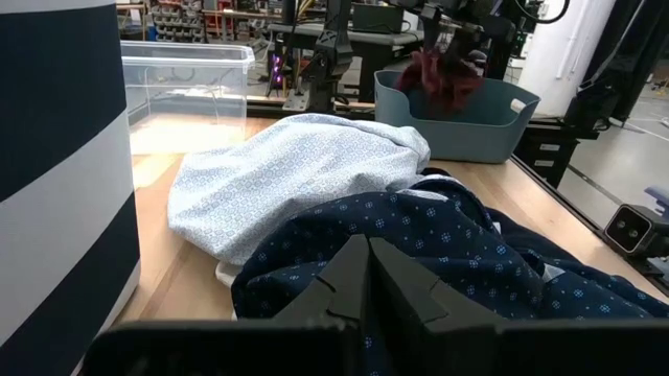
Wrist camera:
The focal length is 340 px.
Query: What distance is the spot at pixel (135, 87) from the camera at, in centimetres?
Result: About 50 centimetres.
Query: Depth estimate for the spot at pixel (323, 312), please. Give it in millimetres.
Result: It's 60 millimetres away.
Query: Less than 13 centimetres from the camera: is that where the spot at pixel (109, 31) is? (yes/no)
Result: No
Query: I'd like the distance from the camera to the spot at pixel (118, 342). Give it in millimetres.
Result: The camera is 35 millimetres from the spot at pixel (118, 342).
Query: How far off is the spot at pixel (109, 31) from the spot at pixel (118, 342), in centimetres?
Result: I get 23 centimetres.
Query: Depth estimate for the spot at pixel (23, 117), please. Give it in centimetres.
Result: Looks like 14 centimetres.
